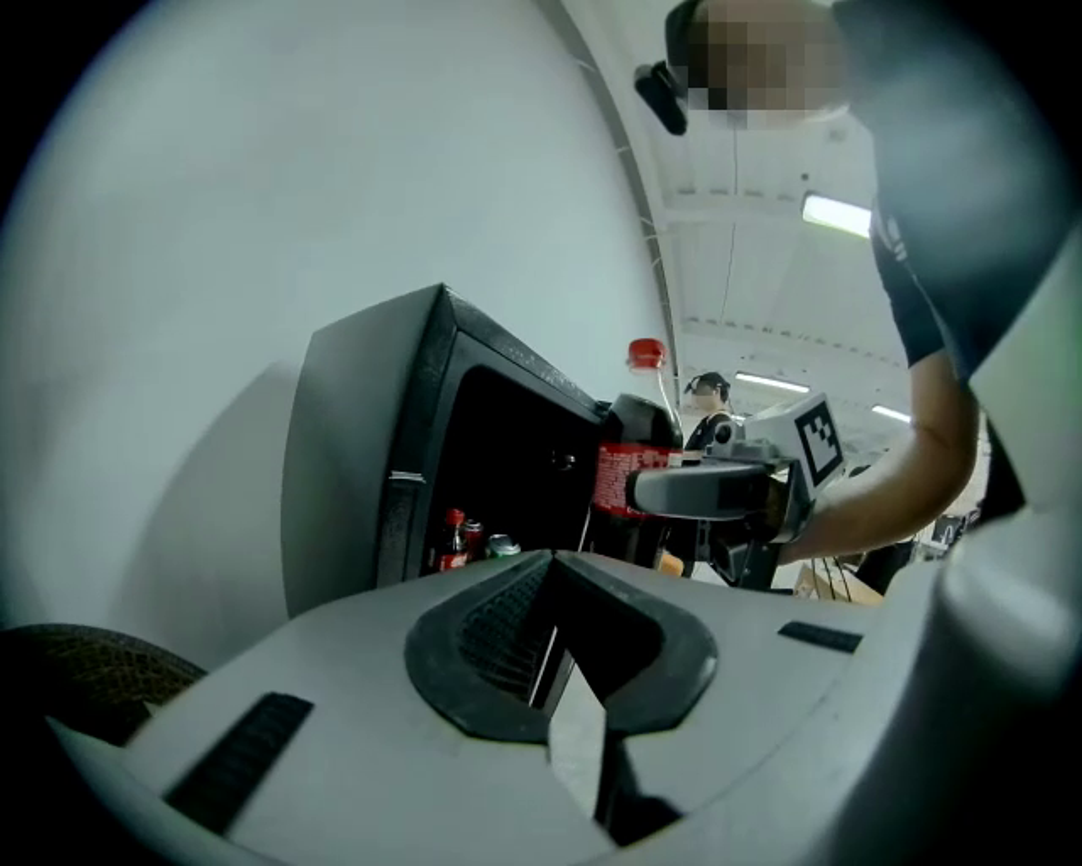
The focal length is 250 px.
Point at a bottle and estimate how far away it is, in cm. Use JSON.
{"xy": [639, 428], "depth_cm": 16.8}
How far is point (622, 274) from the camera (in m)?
1.444
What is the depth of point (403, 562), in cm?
13.8
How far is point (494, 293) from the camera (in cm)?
66.3
